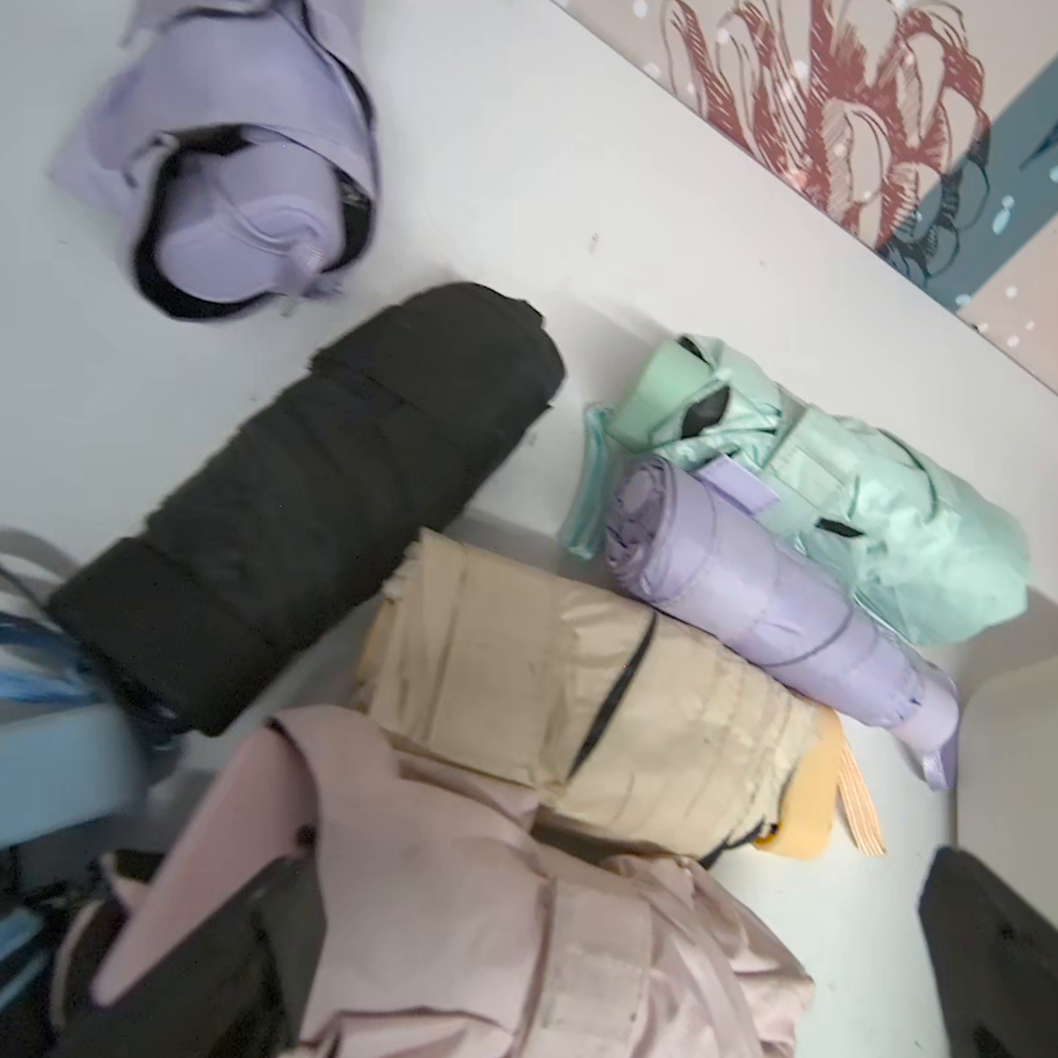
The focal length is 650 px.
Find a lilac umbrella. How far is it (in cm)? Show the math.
Location: (696, 558)
Opposite edges: (764, 668), (826, 571)
Size in the image = √((826 − 764)² + (668 − 571)²) = 115 px
Real size ≈ 4.1 cm
Depth = focal length × real size / size in the image = 650 × 4.1 / 115 = 23.2 cm
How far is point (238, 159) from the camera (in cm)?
18.4
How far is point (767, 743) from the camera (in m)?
0.220
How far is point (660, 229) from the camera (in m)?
0.354
